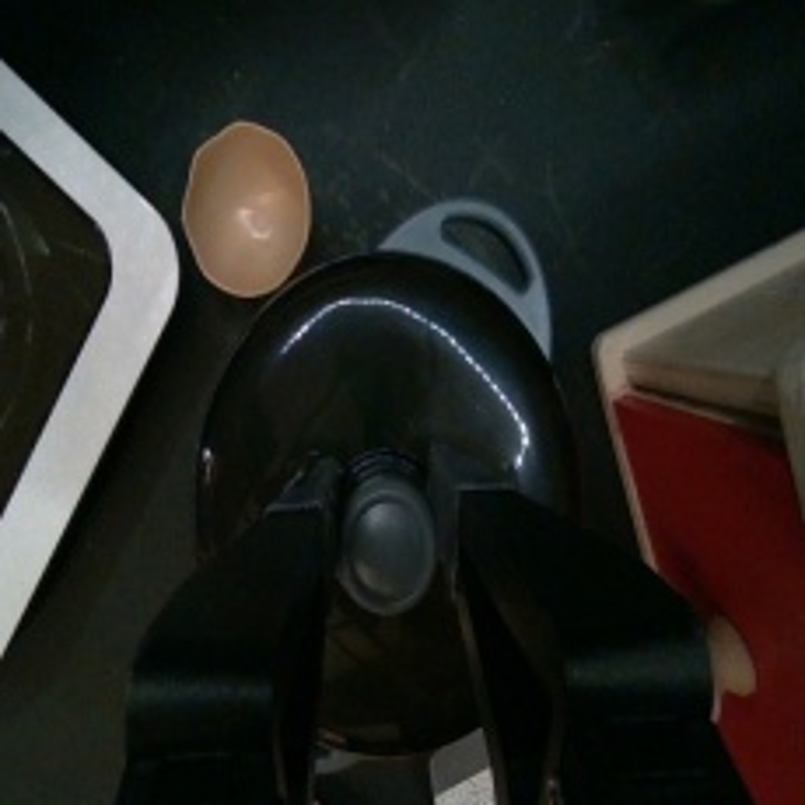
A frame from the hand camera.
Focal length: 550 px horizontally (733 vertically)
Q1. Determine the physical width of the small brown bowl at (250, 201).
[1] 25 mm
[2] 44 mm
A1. 2

